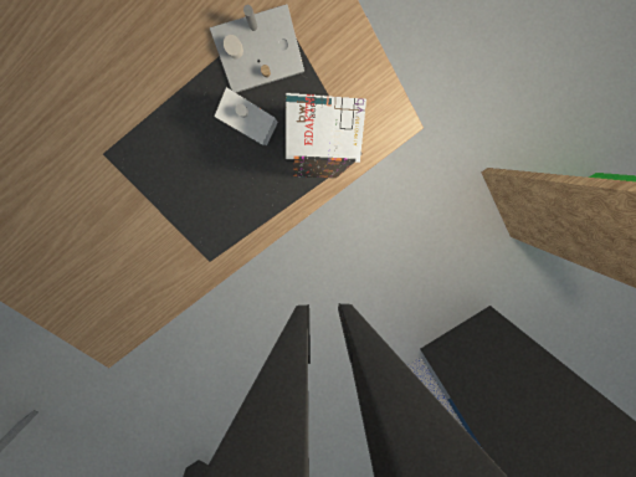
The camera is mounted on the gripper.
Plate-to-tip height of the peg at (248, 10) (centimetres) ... 5.2
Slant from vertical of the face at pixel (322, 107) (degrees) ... 90
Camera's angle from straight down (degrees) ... 21
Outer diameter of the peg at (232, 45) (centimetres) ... 3.0
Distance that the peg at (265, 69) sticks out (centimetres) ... 1.8
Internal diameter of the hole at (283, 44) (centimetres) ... 1.7
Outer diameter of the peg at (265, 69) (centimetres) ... 1.6
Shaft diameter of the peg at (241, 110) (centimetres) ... 1.8
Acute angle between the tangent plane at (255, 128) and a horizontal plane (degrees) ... 0
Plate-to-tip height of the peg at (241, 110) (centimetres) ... 1.8
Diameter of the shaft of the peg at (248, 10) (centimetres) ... 1.5
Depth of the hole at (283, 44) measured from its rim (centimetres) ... 0.4
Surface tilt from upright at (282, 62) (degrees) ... 90
